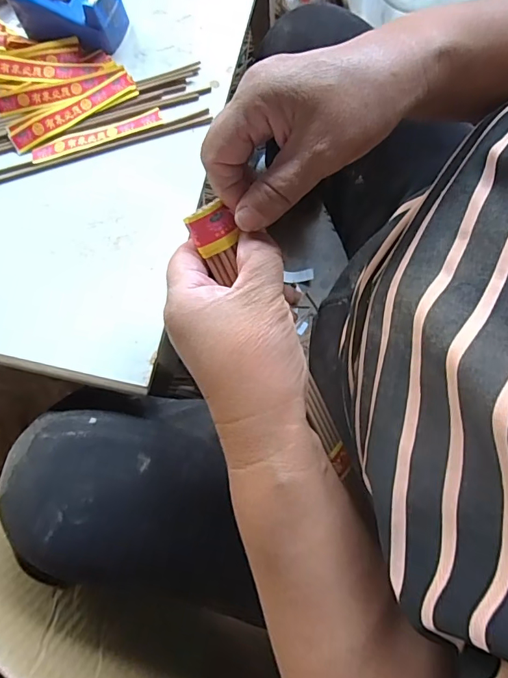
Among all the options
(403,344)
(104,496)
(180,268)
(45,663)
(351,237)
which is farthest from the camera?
(351,237)

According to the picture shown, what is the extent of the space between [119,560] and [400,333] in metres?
0.258

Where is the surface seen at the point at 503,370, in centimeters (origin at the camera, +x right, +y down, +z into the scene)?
(8.6, 0.8, 16.2)

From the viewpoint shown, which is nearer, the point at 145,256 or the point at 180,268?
the point at 180,268

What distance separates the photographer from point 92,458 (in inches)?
13.46

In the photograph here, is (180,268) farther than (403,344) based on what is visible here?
Yes

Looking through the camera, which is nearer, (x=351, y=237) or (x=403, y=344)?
(x=403, y=344)

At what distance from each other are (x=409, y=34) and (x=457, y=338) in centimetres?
14.0

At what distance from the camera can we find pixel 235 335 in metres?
0.205

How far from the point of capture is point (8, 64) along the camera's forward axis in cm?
37.7

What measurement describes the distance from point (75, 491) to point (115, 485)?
2.7cm

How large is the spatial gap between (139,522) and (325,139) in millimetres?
280

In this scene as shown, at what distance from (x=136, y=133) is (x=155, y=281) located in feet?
0.473

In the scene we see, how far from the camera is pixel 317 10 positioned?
378 mm

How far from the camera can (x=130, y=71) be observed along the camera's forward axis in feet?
1.313

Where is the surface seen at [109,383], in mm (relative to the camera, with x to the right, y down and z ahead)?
(-116, 29, 366)

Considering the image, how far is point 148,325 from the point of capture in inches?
14.52

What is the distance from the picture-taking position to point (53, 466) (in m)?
0.336

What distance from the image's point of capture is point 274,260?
22.0cm

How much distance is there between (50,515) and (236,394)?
20.2cm

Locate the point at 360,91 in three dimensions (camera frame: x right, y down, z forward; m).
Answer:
(0.046, -0.110, 0.182)

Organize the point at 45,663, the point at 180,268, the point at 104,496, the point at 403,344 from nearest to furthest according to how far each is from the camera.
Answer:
the point at 403,344, the point at 180,268, the point at 104,496, the point at 45,663

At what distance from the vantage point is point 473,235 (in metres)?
0.195
